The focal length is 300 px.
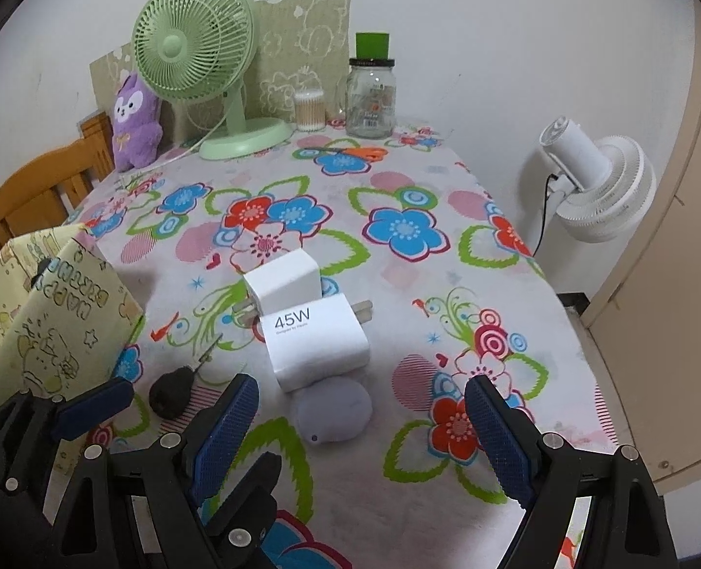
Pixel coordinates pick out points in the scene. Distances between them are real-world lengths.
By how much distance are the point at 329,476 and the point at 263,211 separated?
0.263 meters

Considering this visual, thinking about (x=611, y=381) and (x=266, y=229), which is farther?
(x=611, y=381)

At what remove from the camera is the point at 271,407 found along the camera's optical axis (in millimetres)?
164

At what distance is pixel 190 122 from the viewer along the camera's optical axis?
52.1 centimetres

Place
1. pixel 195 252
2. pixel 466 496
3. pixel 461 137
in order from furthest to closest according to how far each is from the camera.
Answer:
pixel 461 137 > pixel 195 252 > pixel 466 496

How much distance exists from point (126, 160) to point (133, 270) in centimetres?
39.2

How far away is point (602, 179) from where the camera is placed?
16.82 inches

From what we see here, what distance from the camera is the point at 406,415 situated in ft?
0.525

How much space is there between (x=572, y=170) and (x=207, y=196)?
0.663 meters

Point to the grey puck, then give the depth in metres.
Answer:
(333, 410), 0.153 metres

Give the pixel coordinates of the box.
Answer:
(47, 306)

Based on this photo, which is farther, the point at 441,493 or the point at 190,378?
the point at 190,378

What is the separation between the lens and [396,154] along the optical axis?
0.414 m

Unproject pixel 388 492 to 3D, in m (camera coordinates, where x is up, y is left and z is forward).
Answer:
(-0.109, -0.019, 0.129)

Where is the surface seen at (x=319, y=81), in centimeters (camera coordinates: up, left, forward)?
(40.6, 6.5, 49.8)

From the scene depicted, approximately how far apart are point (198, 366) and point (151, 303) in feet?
0.300

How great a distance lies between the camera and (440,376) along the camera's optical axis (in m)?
0.173

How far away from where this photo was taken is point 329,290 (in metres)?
0.223

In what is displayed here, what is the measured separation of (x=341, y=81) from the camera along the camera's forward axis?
19.77 inches
